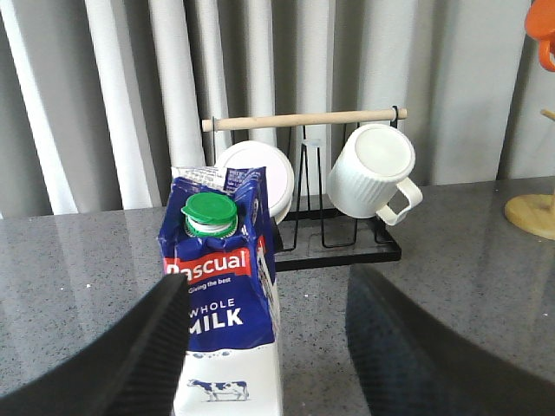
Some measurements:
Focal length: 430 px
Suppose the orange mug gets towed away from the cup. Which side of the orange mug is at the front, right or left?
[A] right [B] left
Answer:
[A] right
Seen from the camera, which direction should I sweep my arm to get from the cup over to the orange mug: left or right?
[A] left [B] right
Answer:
[B] right
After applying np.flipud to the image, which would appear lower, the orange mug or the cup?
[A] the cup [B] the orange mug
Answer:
[B] the orange mug
